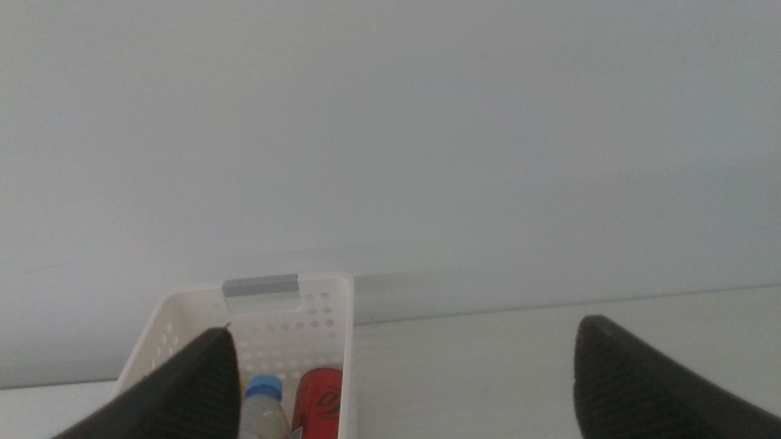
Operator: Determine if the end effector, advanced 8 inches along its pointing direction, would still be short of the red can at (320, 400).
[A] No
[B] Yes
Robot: [B]
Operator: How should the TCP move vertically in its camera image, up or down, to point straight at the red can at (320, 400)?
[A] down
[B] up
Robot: [A]
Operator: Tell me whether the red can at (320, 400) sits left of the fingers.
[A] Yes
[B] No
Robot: [A]
